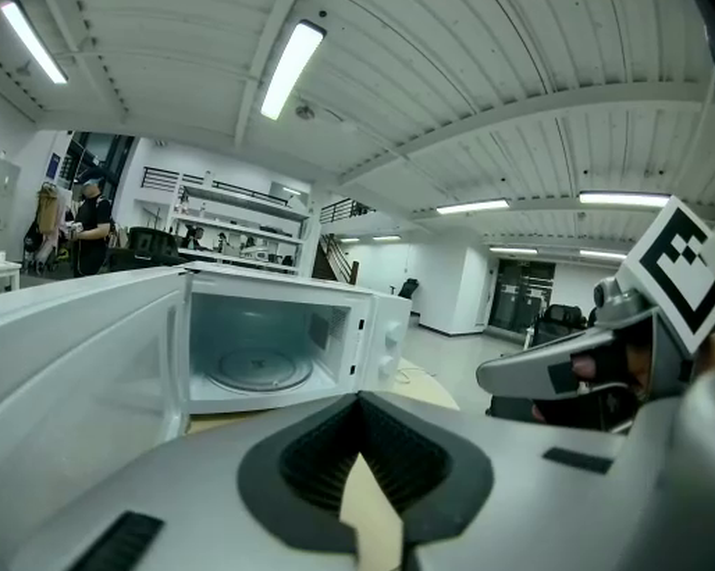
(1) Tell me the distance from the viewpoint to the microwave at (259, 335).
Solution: Roughly 0.57 metres
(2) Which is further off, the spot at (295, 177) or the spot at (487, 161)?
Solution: The spot at (295, 177)
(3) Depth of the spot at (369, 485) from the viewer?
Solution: Roughly 0.24 metres
